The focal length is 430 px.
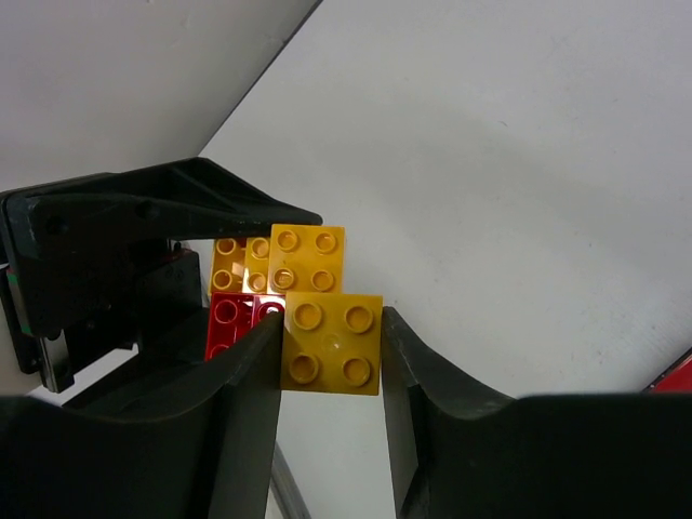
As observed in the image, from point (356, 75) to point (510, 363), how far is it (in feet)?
1.367

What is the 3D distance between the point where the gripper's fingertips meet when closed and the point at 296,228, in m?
0.047

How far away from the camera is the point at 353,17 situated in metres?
0.608

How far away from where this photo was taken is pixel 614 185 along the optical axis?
1.202 ft

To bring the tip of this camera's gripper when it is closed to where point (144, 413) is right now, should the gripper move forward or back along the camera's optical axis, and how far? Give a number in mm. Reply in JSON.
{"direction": "back", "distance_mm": 85}

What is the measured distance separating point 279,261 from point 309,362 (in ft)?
0.171

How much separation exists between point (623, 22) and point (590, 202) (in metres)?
0.180

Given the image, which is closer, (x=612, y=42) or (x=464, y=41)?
(x=612, y=42)

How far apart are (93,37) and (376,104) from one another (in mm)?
424

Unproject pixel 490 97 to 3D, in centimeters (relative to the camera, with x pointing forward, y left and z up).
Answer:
(45.4, -15.2, 17.6)

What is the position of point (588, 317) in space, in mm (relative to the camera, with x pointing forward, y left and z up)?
(353, -200, -46)

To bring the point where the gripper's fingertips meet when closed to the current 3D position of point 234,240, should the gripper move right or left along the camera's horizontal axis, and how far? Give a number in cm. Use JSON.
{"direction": "left", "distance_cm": 4.6}

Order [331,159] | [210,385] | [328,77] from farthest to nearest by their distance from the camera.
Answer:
[328,77], [331,159], [210,385]

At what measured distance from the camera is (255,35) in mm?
725

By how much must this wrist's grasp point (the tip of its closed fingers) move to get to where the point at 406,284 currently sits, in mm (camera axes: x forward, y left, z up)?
(305, -66, -4)

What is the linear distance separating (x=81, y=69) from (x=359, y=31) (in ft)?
1.355

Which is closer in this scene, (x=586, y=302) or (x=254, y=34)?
(x=586, y=302)

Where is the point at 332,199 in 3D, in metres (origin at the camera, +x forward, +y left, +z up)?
(0.541, 0.020, 0.080)

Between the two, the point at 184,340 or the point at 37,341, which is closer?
the point at 37,341

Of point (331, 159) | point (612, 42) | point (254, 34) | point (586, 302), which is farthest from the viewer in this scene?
point (254, 34)

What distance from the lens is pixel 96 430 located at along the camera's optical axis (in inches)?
1.65

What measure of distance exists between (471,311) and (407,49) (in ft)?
1.127

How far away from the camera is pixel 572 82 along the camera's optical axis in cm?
40.9

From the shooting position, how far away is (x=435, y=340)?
42.1 centimetres

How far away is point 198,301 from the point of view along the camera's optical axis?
26.5 cm

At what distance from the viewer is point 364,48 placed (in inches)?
22.74

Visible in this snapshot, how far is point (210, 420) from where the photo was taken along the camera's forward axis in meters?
0.067
